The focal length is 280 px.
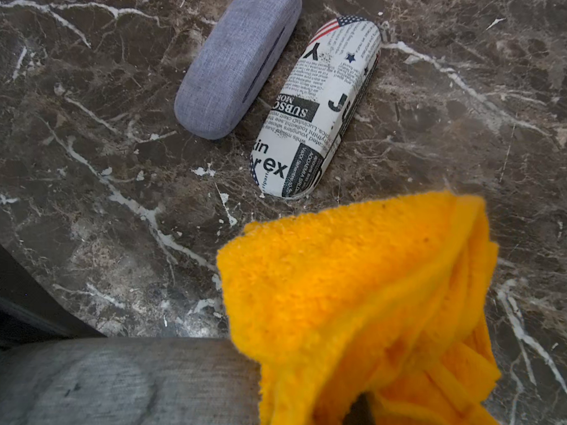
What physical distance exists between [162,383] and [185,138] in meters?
0.23

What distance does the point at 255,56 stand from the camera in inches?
9.77

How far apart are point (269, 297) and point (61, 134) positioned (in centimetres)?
35.8

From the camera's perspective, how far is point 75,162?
326 millimetres

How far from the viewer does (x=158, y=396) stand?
0.11 metres

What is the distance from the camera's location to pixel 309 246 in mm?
84

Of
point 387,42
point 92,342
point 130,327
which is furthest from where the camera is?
point 130,327

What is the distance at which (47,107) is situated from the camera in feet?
1.15

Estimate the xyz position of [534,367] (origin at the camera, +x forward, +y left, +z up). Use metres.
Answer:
(0.178, -0.181, -0.104)

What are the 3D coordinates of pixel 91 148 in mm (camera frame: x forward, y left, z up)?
(323, 195, 61)

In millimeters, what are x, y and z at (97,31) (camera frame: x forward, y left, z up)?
(353, 206, 191)

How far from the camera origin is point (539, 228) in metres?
0.19

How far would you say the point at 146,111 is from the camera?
313 millimetres

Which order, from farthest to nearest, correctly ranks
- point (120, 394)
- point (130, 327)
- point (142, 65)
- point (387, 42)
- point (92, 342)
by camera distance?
point (142, 65)
point (130, 327)
point (387, 42)
point (92, 342)
point (120, 394)

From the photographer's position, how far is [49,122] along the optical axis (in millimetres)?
346

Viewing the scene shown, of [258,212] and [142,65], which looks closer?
[258,212]

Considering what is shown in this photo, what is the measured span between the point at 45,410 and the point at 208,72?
0.23m

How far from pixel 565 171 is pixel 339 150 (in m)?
0.18

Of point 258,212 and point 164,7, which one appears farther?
point 164,7

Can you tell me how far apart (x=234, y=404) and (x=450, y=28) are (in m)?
0.31

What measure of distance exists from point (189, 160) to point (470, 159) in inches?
10.02

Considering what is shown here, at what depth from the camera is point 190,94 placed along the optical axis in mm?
259

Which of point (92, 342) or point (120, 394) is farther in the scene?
point (92, 342)
